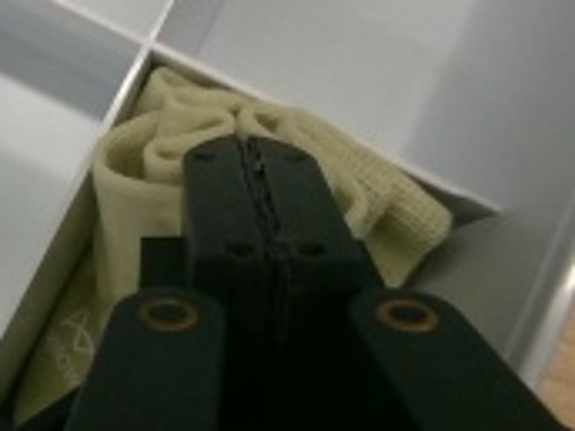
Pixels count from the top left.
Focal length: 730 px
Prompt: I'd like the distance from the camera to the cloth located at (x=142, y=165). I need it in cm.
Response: 10 centimetres

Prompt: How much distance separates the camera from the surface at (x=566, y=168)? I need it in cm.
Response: 10 centimetres

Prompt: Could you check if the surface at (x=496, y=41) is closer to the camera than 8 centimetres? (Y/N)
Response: N

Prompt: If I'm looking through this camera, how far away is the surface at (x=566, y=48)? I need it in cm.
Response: 12 centimetres

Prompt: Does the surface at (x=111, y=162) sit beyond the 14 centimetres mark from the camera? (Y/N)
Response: N

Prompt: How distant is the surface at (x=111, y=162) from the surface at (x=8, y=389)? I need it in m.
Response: 0.04 metres

